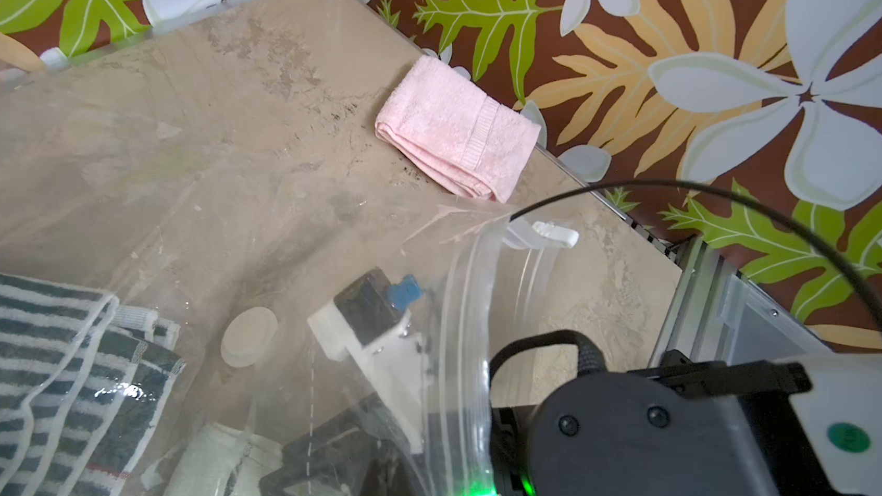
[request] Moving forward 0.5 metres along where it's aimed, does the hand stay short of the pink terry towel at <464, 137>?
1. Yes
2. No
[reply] 2.
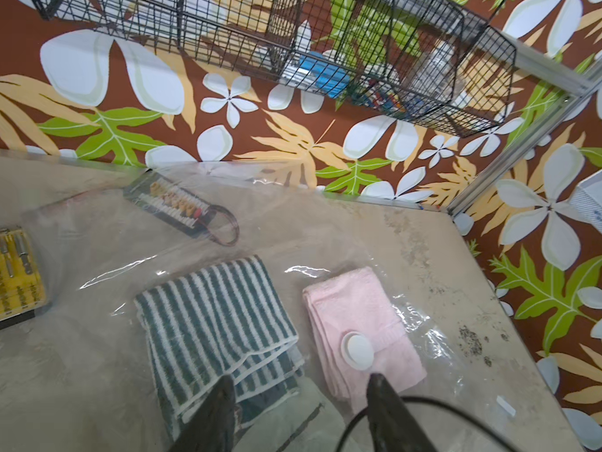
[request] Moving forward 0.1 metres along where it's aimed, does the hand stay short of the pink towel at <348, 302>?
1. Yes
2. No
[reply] 1.
